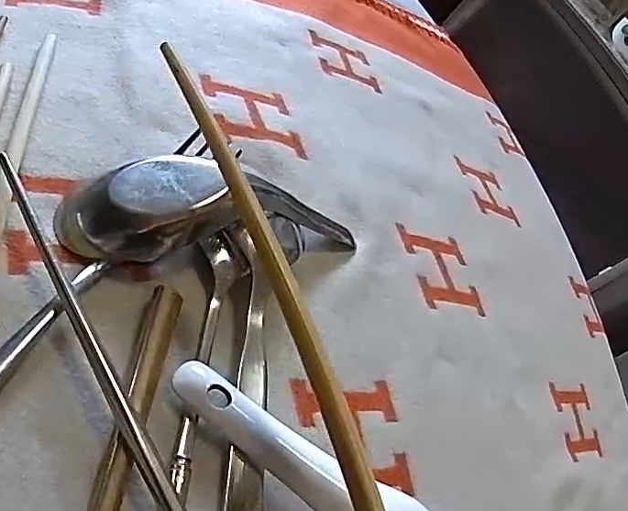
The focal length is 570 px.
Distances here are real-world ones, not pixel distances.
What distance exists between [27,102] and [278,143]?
0.356ft

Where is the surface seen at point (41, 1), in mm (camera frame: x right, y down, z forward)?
(-116, -130, 229)

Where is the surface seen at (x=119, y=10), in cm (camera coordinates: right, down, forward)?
(-8.5, -12.6, 25.2)

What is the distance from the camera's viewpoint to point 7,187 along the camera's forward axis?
16.1cm

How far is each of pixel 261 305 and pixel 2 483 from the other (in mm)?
100

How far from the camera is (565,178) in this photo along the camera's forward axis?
2.583 feet

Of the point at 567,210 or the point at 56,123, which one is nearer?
the point at 56,123

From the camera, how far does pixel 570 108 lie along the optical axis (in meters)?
0.786

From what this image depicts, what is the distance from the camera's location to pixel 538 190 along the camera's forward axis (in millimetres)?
424

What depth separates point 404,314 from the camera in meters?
0.238

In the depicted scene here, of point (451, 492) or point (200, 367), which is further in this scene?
point (451, 492)

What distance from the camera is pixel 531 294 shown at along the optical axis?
12.72 inches

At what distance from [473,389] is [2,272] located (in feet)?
0.641

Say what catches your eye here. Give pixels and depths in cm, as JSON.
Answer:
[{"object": "metal chopstick", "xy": [102, 367], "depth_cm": 14.1}]

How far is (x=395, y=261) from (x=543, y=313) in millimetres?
125

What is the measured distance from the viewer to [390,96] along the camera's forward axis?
1.148ft

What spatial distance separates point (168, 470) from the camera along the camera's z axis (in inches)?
5.54

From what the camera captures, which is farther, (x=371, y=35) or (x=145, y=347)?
(x=371, y=35)
